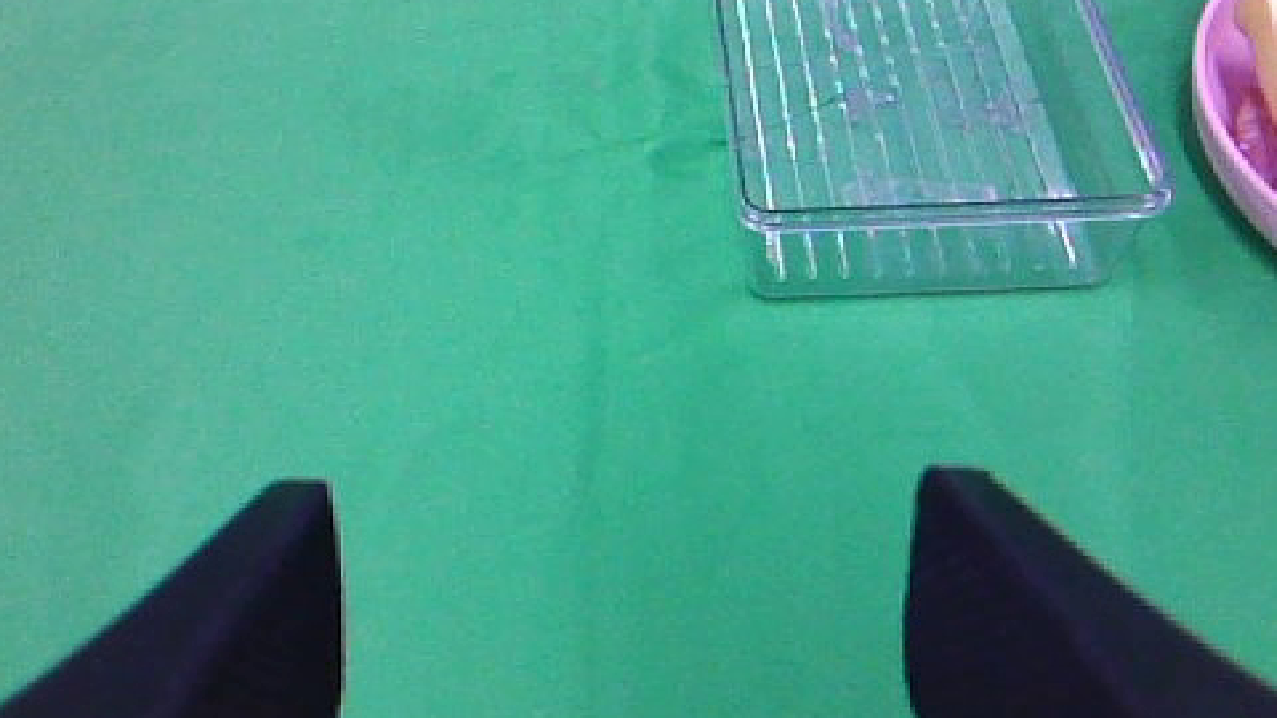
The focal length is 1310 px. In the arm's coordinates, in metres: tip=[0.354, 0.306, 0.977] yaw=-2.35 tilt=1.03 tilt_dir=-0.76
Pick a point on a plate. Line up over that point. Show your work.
Plate: pixel (1233, 94)
Where the gripper would land: below the image
Error right in the image ≈ 0.226 m
Error up in the image ≈ 0.286 m
Image right, in the arm's axes = (cos(yaw), sin(yaw)) = (cos(-2.35), sin(-2.35)) = (-0.703, -0.711)
Image up, in the arm's axes = (-sin(yaw), cos(yaw)) = (0.711, -0.703)
Move = error right × image right + error up × image up = 0.226 × (-0.703, -0.711) + 0.286 × (0.711, -0.703) = (0.044, -0.362) m
New position = tip + move = (0.354, 0.306) + (0.044, -0.362) = (0.398, -0.056) m
Distance to move = √(0.044² + (-0.362)²) = 0.365 m
Already lined up (within 0.02 m)? 0.365 ≥ 0.02, so no
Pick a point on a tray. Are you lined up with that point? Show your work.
Tray: pixel (921, 70)
Where the gripper would land: below the image
Error right in the image ≈ 0.119 m
Error up in the image ≈ 0.312 m
Image right, in the arm's axes = (cos(yaw), sin(yaw)) = (cos(-2.35), sin(-2.35)) = (-0.703, -0.711)
Image up, in the arm's axes = (-sin(yaw), cos(yaw)) = (0.711, -0.703)
Move = error right × image right + error up × image up = 0.119 × (-0.703, -0.711) + 0.312 × (0.711, -0.703) = (0.138, -0.304) m
New position = tip + move = (0.354, 0.306) + (0.138, -0.304) = (0.492, 0.002) m
Distance to move = √(0.138² + (-0.304)²) = 0.334 m
Lined up (within 0.02 m)? 0.334 ≥ 0.02, so no
